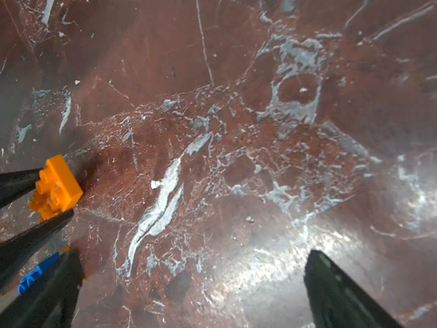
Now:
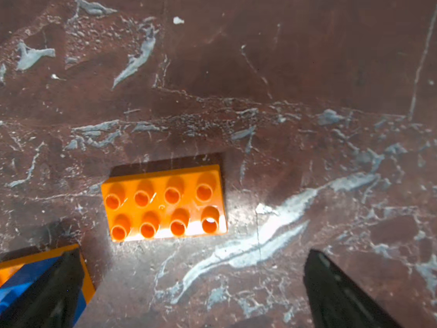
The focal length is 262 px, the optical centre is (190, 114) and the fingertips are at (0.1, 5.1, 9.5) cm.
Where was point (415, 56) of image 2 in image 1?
[198, 43]
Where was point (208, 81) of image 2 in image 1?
[100, 110]
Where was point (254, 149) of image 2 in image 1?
[136, 144]
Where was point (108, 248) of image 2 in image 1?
[84, 244]
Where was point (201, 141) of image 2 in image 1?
[108, 150]
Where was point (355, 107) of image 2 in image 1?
[179, 91]
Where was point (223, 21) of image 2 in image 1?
[96, 72]
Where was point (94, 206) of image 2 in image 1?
[70, 216]
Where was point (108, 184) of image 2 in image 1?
[73, 198]
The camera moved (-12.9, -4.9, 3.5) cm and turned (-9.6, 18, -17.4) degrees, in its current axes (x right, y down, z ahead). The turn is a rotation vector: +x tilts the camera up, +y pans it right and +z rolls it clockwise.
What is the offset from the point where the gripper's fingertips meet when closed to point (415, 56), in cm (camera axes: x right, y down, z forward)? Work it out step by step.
Same point in image 1: (198, 43)
Lens distortion: small
With the camera's turn undone = (198, 43) rotated by (9.6, -18, 17.4) degrees = (143, -16)
Parallax in x = 143 - 415 = -272 px
Pixels from centre = 143 - 190 = -47 px
Depth = (focal length * move right - pixels from centre * move ahead) / parallax = (262 * (-12.9) - (-47) * 3.5) / (-272) = (-3379.8 - (-164.5)) / (-272) = -3215.3 / (-272) = 11.8 cm
Right of the camera = (x - centre x) * depth / focal length = (415 - 190) * 11.8 / 262 = 10.1 cm
Down from the camera = (y - centre y) * depth / focal length = (56 - 114) * 11.8 / 262 = -2.6 cm
From the fingertips = (right, down, depth) - fingertips = (10.1, -2.6, 11.8) - (0.1, 5.1, 9.5) = (10.0, -7.7, 2.3) cm
Would the fingertips close on that exact spot? no
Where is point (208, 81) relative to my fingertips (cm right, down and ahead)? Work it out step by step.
Same point in image 1: (100, 110)
Lens distortion: small
With the camera's turn undone = (100, 110) rotated by (9.6, -18, 17.4) degrees = (4, 14)
Parallax in x = 4 - 208 = -204 px
Pixels from centre = 4 - 190 = -186 px
Depth = (focal length * move right - pixels from centre * move ahead) / parallax = (262 * (-12.9) - (-186) * 3.5) / (-204) = (-3379.8 - (-651)) / (-204) = -2728.8 / (-204) = 13.4 cm
Right of the camera = (x - centre x) * depth / focal length = (208 - 190) * 13.4 / 262 = 0.9 cm
Down from the camera = (y - centre y) * depth / focal length = (81 - 114) * 13.4 / 262 = -1.7 cm
From the fingertips = (right, down, depth) - fingertips = (0.9, -1.7, 13.4) - (0.1, 5.1, 9.5) = (0.8, -6.8, 3.9) cm
Would the fingertips close on that exact spot? no
